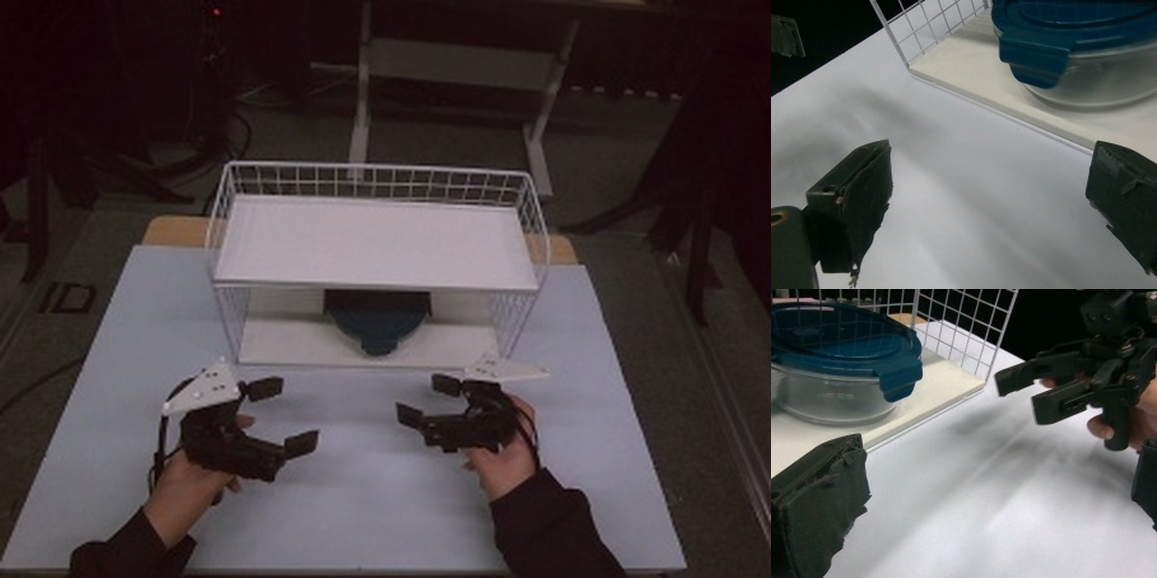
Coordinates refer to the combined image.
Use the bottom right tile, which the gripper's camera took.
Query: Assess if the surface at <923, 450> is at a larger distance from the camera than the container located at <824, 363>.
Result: yes
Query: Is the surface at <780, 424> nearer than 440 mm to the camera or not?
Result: yes
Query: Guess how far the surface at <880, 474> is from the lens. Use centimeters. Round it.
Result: 24 cm
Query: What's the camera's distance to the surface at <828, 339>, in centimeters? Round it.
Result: 25 cm
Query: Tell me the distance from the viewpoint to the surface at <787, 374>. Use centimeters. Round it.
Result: 22 cm
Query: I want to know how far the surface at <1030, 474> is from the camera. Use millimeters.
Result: 296 mm
